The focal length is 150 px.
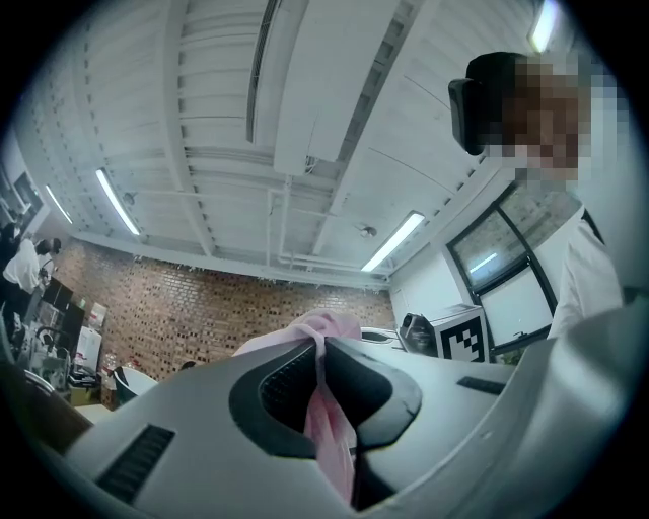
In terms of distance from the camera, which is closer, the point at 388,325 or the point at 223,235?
the point at 223,235

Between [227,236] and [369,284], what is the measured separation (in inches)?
103.25

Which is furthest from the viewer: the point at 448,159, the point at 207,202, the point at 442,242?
the point at 442,242

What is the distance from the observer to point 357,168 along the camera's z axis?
1.241 metres

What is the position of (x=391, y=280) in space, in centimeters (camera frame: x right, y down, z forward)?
(139.1, 44.8, 293.6)

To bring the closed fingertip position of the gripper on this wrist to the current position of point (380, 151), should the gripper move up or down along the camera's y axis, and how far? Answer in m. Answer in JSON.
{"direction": "up", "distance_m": 1.108}

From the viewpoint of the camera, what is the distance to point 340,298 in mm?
2594

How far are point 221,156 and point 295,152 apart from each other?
3.030 feet

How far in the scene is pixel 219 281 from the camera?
2.131 m

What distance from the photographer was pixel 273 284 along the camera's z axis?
7.825 feet

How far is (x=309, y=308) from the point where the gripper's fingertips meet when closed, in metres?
2.358

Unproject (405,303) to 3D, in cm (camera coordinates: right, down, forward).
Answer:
(145.6, 81.1, 247.8)

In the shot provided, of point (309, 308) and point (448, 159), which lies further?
point (309, 308)

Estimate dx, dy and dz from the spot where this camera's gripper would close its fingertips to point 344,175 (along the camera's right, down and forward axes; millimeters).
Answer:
(182, -817, 1190)

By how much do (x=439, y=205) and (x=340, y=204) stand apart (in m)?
1.465

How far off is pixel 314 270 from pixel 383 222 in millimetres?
1416

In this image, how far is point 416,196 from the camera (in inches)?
65.96

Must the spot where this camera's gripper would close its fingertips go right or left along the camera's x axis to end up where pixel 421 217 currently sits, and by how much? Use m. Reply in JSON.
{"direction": "right", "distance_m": 1.015}

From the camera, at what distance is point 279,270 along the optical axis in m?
2.418

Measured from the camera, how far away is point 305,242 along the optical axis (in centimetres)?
239.1

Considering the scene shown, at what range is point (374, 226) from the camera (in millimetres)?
2100

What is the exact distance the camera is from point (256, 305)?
211.7cm

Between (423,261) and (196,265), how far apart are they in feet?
12.400

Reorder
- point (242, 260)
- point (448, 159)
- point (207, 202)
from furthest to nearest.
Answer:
point (242, 260)
point (207, 202)
point (448, 159)

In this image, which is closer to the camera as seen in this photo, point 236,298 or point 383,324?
point 236,298

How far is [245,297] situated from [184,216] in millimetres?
1591

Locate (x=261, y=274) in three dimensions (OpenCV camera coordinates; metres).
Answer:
(-1.026, 0.261, 2.389)
